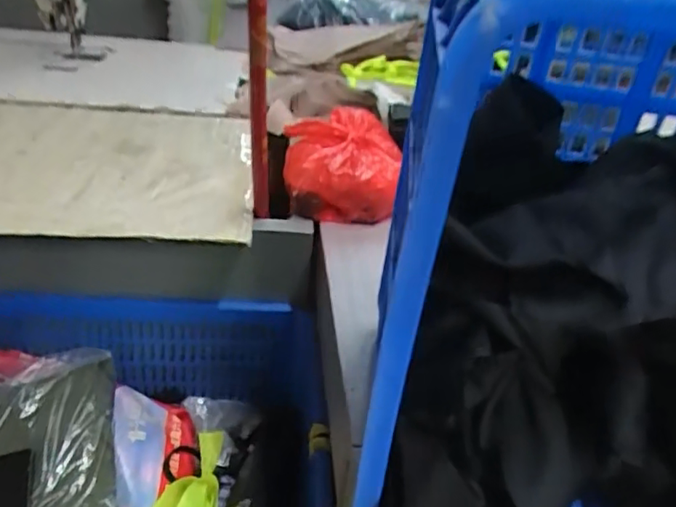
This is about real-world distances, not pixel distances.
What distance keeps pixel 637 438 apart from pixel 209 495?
606 millimetres

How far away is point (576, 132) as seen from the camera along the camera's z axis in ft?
1.827

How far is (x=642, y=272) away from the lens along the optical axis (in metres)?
0.395

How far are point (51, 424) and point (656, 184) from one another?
0.751m

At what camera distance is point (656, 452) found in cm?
41.1

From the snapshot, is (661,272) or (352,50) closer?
(661,272)

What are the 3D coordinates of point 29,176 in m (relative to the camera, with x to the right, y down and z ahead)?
(-0.459, -0.114, 0.867)

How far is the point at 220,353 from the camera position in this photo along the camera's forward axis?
92.9 centimetres

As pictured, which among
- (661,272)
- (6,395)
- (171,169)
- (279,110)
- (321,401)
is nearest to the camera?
(661,272)

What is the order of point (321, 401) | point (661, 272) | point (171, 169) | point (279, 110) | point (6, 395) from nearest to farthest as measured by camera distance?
point (661, 272)
point (6, 395)
point (171, 169)
point (321, 401)
point (279, 110)

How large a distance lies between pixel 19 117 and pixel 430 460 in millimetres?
978

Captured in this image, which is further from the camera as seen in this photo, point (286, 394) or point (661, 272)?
point (286, 394)

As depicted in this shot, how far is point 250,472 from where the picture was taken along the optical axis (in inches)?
35.45

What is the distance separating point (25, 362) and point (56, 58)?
2.596 feet

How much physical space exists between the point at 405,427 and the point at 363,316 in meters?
0.307

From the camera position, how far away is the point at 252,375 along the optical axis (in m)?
0.984

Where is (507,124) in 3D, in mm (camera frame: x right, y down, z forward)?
(150, -114, 516)

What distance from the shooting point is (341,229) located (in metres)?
0.863

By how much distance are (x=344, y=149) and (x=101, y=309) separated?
0.435m

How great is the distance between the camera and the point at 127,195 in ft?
2.786

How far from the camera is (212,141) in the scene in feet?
3.281

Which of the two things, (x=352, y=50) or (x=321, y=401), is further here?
(x=352, y=50)

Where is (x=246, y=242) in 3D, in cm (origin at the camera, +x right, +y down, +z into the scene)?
(-12.4, -1.4, 79.3)
